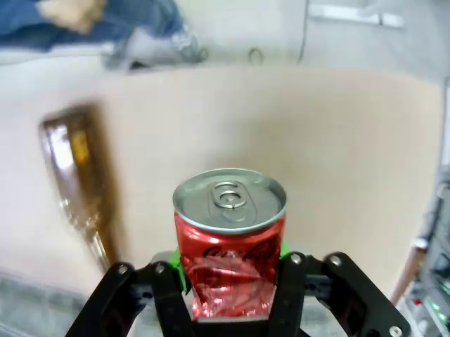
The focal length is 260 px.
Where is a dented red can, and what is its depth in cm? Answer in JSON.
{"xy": [230, 239], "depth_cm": 10.0}
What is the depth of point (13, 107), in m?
0.19
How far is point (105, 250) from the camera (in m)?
0.23
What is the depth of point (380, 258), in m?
0.23
